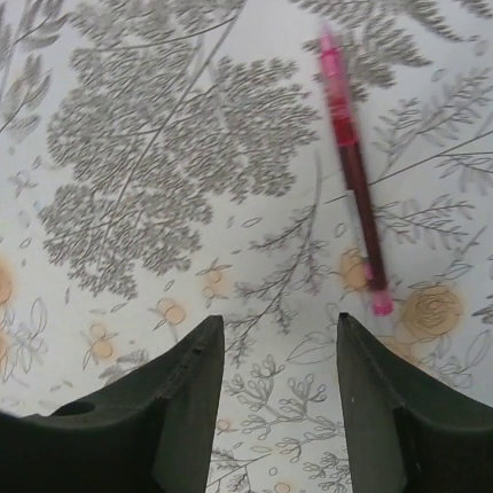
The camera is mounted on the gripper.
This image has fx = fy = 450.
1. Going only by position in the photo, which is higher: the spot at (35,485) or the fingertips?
The fingertips.
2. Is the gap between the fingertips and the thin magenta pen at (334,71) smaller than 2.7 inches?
Nope.
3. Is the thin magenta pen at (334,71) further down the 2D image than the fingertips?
Nope.
